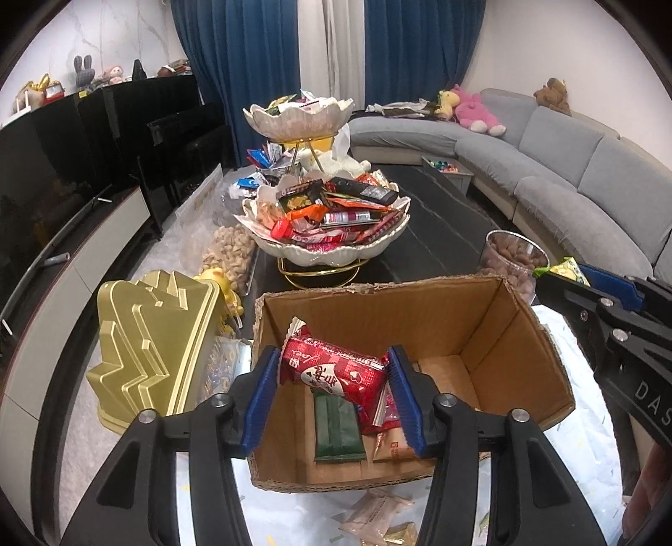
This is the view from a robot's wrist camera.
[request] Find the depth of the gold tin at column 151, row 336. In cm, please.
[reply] 18.9cm
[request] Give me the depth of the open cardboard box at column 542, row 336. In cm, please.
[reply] 16.3cm
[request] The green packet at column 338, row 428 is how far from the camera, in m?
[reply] 0.242m
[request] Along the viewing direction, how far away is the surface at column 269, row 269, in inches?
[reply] 18.5in
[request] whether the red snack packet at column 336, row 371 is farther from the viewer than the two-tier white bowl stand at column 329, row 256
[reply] no
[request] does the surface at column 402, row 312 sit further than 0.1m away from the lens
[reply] yes
